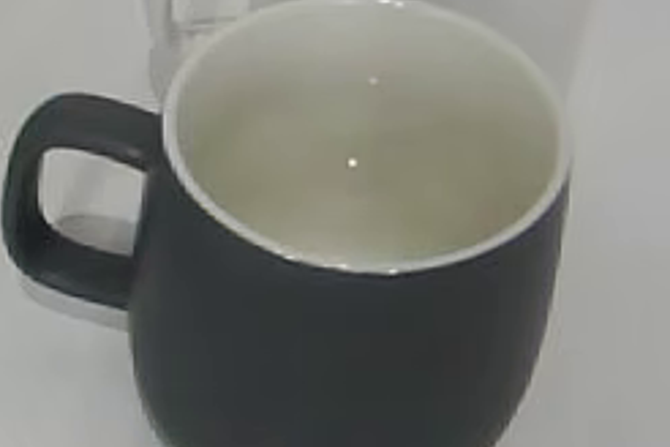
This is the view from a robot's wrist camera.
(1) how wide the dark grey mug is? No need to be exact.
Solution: Roughly 10 centimeters
